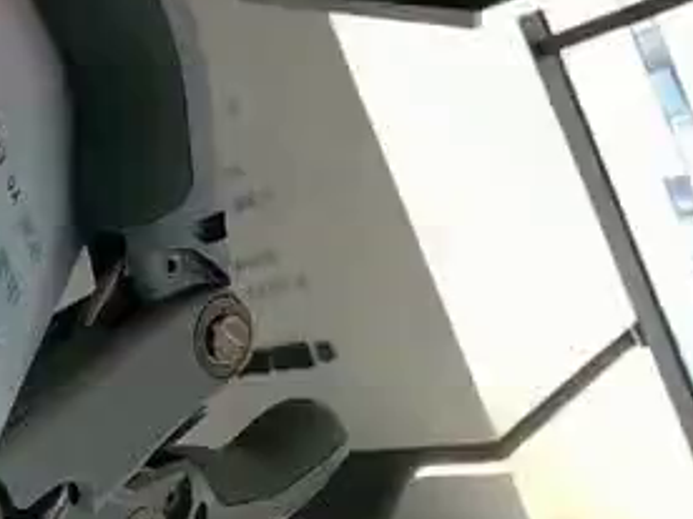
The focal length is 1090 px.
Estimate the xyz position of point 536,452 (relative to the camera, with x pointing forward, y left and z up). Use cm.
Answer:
(349.4, -54.7, -57.3)

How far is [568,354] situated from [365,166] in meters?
0.978

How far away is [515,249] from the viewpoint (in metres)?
3.704

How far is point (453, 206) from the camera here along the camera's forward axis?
350.6cm

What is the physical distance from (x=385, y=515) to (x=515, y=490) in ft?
1.722

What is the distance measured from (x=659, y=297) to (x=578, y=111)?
0.736 meters

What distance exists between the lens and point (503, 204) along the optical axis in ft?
12.163

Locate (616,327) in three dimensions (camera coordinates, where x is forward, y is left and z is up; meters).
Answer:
(4.040, -0.911, -0.223)

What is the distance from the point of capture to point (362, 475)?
372.9 cm

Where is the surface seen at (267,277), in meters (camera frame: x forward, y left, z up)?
(3.697, 0.277, -0.056)

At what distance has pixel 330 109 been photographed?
3.371 m

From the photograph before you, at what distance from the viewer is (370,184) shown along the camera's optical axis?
3.367m

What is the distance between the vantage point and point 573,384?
12.424ft

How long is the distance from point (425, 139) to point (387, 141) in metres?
0.188

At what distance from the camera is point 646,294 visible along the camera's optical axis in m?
4.180

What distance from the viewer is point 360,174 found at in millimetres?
3381
